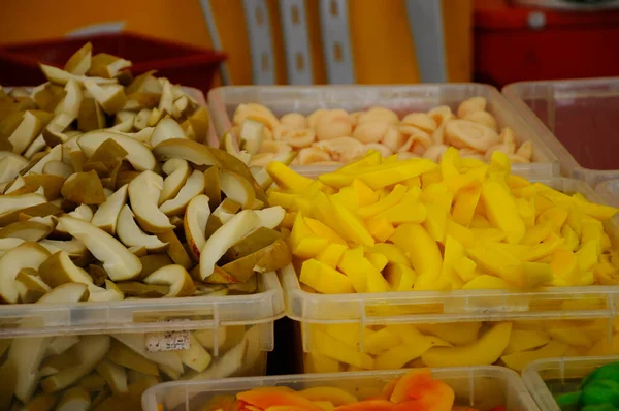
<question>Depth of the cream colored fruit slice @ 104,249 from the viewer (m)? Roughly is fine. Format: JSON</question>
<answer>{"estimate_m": 1.2}</answer>
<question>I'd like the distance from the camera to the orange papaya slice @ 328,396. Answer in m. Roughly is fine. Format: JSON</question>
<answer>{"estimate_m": 1.2}</answer>
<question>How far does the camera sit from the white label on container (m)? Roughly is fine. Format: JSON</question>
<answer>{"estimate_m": 1.2}</answer>
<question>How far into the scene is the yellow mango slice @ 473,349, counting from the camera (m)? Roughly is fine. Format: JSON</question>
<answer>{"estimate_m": 1.3}</answer>
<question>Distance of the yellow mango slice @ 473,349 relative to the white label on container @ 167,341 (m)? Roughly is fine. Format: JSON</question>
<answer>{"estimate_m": 0.3}</answer>
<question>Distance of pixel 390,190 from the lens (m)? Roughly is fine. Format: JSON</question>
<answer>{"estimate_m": 1.4}</answer>
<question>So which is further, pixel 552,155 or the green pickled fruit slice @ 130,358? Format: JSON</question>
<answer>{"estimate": "pixel 552,155"}</answer>
